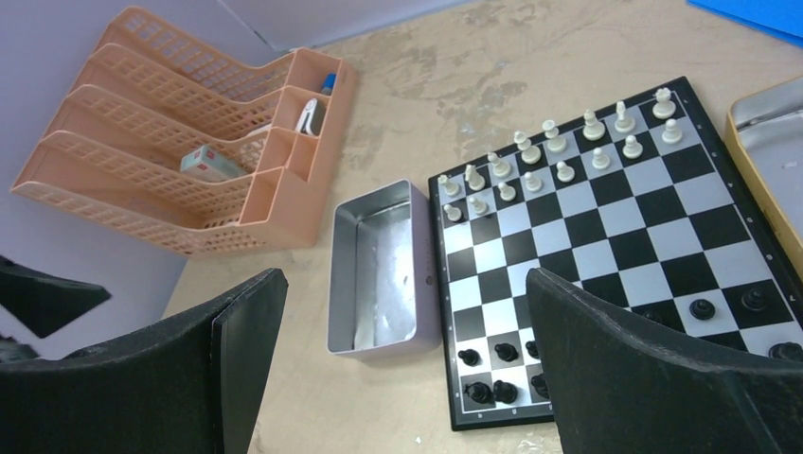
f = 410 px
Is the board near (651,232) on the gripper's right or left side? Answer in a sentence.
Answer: With the gripper as reference, the board near (651,232) sits to the right.
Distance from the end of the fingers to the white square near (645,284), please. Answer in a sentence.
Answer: From the end effector fingertips to the white square near (645,284) it is 26.8 cm.
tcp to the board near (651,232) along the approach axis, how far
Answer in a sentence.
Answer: The along-axis distance from the fingertips to the board near (651,232) works out to 13.6 cm.
